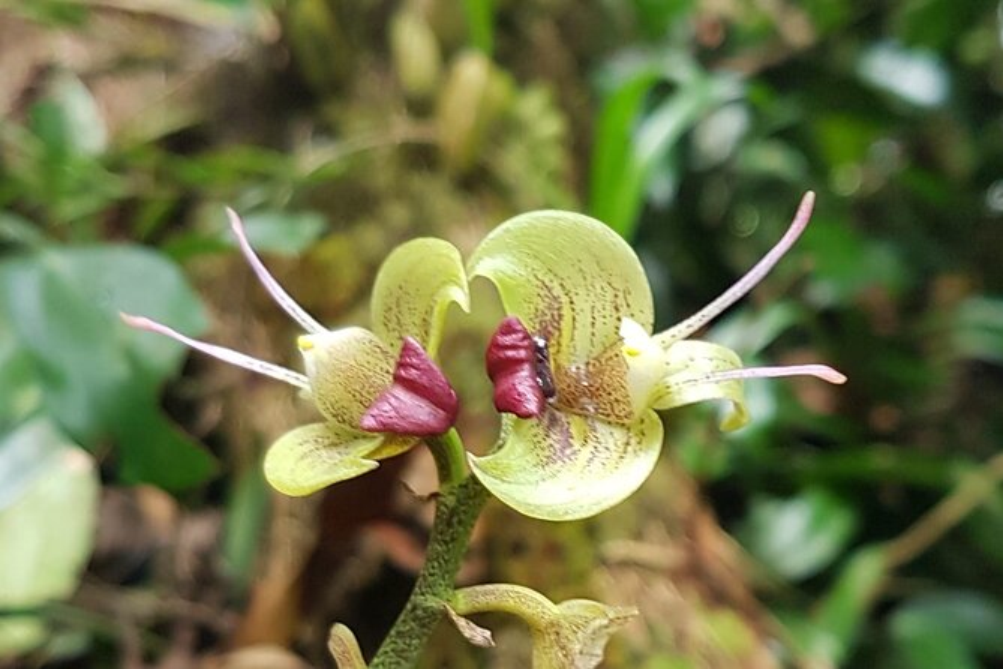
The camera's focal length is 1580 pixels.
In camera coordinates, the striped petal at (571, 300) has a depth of 96 mm.
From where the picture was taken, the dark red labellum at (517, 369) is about 92 mm away.
